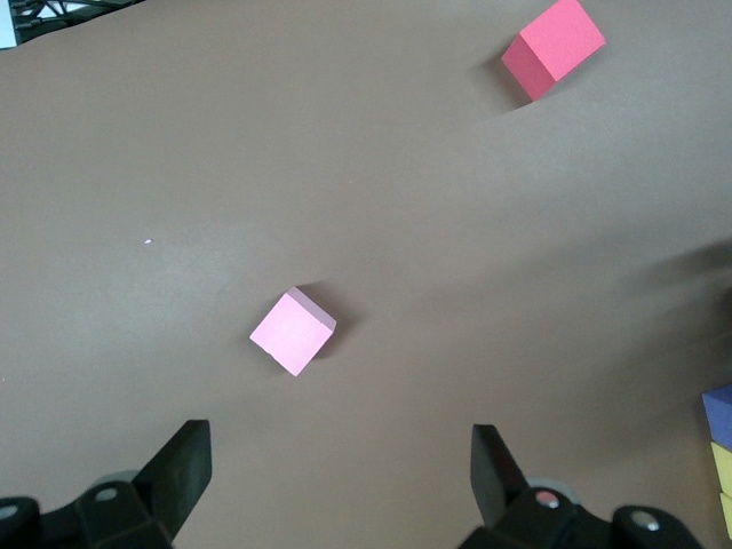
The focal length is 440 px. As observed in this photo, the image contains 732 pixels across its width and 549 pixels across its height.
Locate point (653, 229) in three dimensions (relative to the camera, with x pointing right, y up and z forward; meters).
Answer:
(0.319, 0.056, 0.494)

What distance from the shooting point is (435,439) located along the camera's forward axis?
514 mm

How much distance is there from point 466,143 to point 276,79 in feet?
0.717

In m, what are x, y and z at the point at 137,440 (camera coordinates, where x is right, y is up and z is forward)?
(-0.271, -0.189, 0.515)

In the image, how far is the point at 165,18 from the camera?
47.5 centimetres

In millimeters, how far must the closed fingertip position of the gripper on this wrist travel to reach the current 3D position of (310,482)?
400

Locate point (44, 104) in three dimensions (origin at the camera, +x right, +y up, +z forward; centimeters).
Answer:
(-35.7, 19.2, 48.2)

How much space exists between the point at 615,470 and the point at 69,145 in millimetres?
727

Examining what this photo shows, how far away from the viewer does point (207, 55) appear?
1.569 feet

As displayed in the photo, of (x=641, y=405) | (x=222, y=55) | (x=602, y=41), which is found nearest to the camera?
(x=602, y=41)

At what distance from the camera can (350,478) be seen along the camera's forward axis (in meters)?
0.518

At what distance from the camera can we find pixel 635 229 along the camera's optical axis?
19.44 inches

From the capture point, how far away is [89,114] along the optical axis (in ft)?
1.585

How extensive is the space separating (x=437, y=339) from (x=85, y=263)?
407 mm

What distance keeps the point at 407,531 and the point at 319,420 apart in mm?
172

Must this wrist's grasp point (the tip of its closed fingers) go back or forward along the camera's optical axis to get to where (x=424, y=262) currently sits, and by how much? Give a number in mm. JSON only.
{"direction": "forward", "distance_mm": 332}

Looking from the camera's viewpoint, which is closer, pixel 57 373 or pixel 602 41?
pixel 602 41

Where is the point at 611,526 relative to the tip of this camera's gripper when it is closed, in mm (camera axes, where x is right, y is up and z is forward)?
(66, 6, -64)

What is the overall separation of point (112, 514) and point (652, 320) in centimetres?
55.6

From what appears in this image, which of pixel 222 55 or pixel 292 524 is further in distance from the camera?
pixel 292 524

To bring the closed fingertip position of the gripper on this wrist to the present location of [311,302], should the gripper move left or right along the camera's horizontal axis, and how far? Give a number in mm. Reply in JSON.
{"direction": "left", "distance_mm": 53}

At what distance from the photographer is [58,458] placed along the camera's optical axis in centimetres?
51.6

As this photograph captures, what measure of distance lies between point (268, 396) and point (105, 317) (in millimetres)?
206

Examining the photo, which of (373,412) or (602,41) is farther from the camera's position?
(373,412)

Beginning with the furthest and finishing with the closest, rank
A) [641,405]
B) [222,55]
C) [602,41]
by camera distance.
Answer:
[641,405], [222,55], [602,41]

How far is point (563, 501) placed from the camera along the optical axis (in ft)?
0.340

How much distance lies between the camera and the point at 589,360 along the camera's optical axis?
507 millimetres
